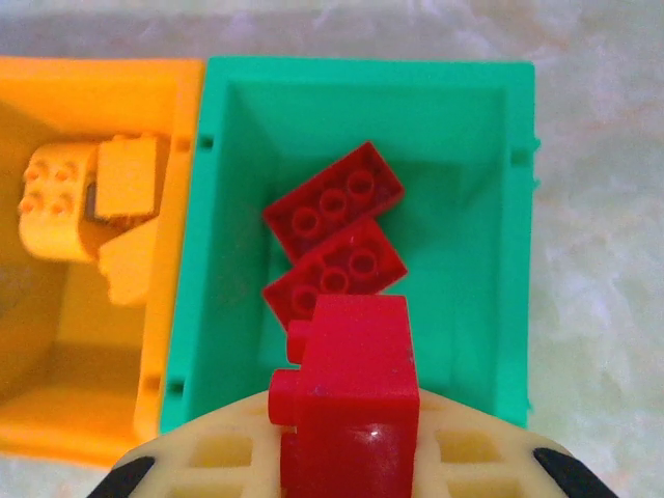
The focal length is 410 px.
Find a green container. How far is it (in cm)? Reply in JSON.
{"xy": [450, 123], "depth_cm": 16.5}
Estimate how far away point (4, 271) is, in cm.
19.5
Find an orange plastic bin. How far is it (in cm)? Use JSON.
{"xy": [84, 357], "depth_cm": 22.6}
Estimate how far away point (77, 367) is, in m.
0.226
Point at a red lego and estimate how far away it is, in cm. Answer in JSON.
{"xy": [358, 187], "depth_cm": 19.8}
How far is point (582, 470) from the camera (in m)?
0.057
